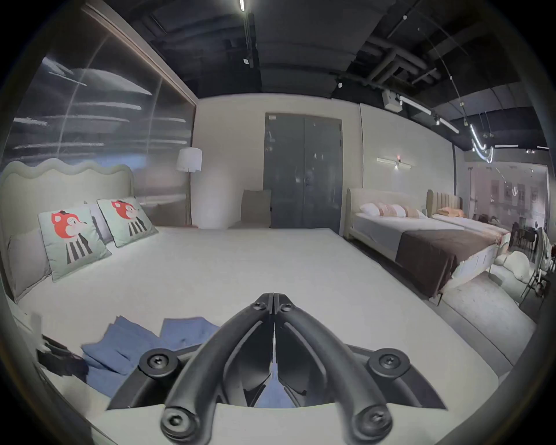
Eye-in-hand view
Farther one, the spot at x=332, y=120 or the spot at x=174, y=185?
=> The spot at x=332, y=120
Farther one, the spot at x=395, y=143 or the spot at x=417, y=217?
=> The spot at x=395, y=143
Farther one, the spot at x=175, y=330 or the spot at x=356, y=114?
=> The spot at x=356, y=114
